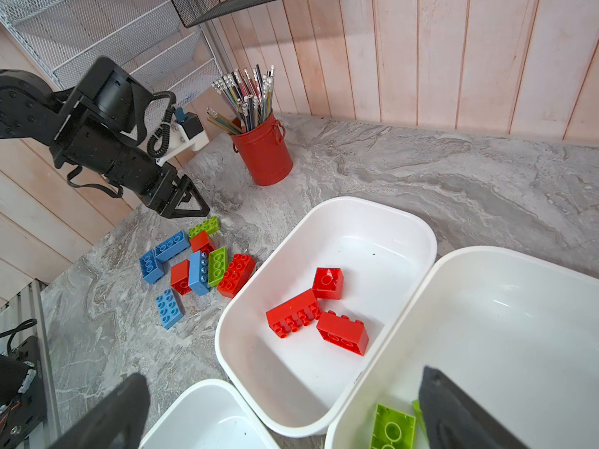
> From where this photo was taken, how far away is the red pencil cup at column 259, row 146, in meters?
roughly 0.509 meters
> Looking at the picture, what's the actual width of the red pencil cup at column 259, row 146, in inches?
roughly 3.4 inches
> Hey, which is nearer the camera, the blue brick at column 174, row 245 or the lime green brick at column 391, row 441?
the lime green brick
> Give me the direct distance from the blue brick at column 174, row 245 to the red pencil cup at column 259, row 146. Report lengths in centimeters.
roughly 23.8 centimeters
